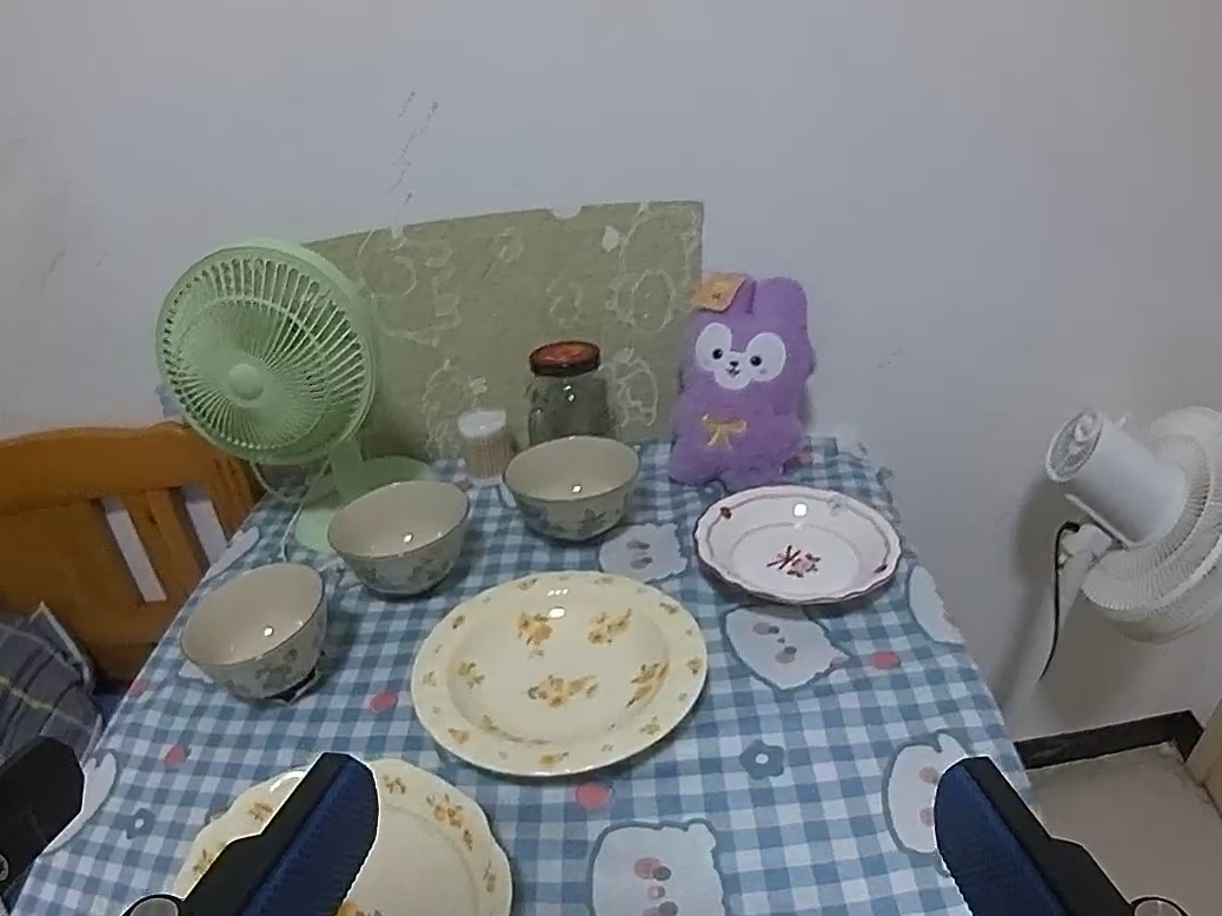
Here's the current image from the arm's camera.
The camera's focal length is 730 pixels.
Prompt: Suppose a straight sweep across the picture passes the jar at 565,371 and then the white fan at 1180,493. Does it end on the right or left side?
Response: right

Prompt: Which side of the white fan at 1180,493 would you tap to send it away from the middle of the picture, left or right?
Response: left

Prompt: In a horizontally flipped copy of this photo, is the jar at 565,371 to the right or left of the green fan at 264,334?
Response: left

